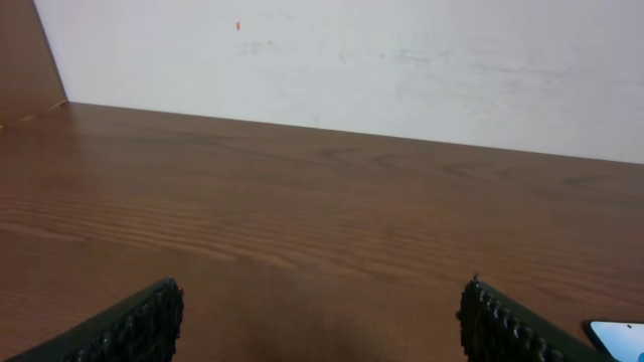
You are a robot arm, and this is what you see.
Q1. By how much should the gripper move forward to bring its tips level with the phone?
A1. 4.6 inches in the pointing direction.

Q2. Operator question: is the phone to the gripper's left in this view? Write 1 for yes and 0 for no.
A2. 0

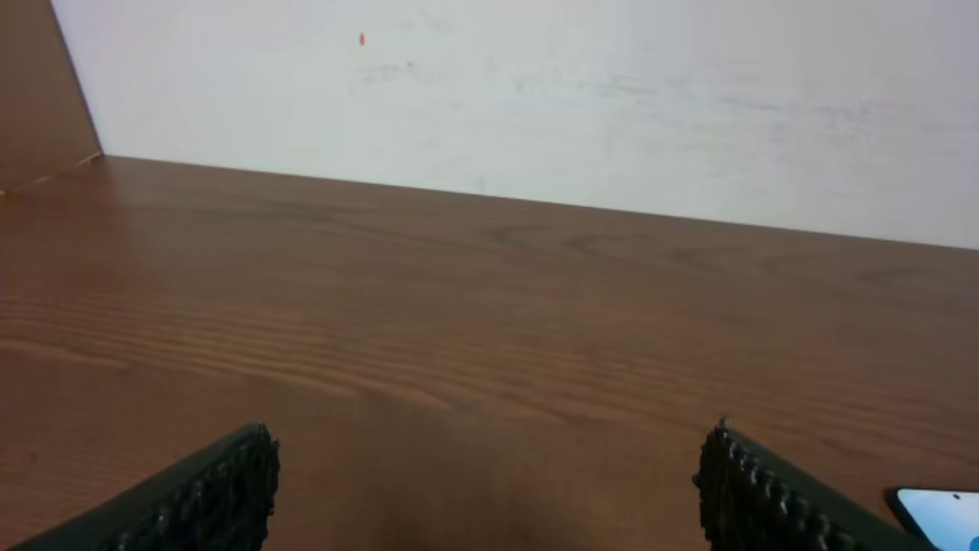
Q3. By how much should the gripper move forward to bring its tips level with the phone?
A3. 4.6 inches in the pointing direction.

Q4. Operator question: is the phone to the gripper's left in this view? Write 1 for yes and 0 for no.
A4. 0

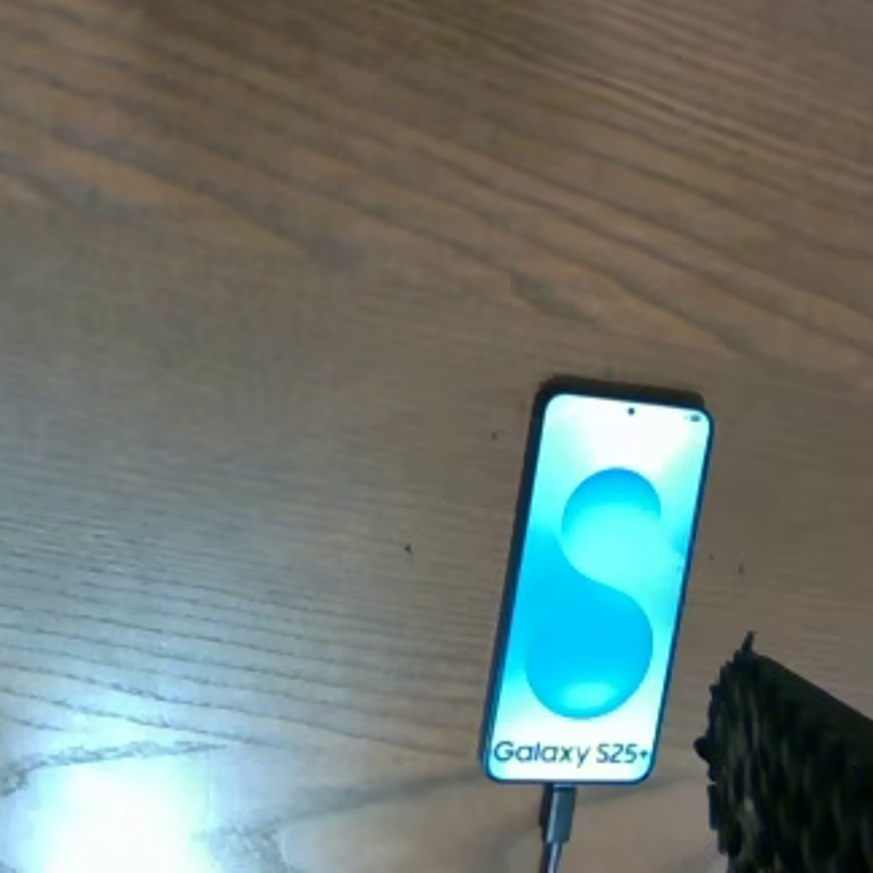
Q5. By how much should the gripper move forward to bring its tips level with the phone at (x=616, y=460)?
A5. 8.6 inches in the pointing direction.

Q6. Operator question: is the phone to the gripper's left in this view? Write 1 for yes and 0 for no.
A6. 0

